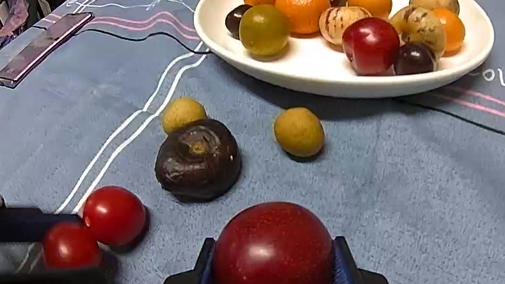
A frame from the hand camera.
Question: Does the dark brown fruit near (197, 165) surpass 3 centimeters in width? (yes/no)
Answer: yes

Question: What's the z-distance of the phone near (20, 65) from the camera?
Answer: about 30.5 centimeters

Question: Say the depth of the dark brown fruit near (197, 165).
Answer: about 15.8 centimeters

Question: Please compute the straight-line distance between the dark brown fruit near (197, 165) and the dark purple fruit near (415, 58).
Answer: about 13.9 centimeters

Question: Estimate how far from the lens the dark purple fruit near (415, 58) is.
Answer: about 17.6 centimeters

